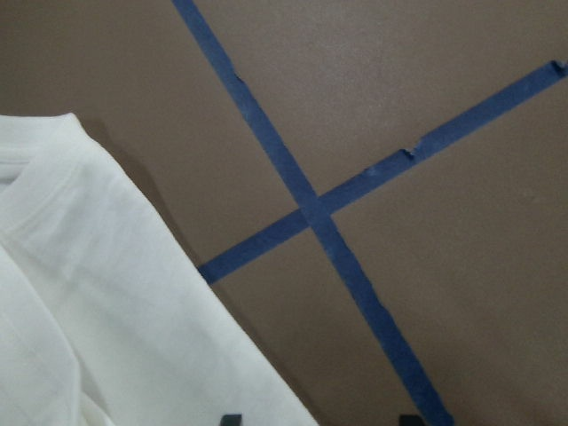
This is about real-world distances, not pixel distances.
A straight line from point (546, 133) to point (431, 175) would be 5.0 centimeters long.
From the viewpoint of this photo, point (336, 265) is 17.2 centimeters away.
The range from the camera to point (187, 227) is 19.0 centimeters.
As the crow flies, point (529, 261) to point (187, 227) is 14.4 centimeters.
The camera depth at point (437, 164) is 17.7 centimeters.
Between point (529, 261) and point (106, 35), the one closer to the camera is point (529, 261).
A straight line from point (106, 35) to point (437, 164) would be 19.3 centimeters long.
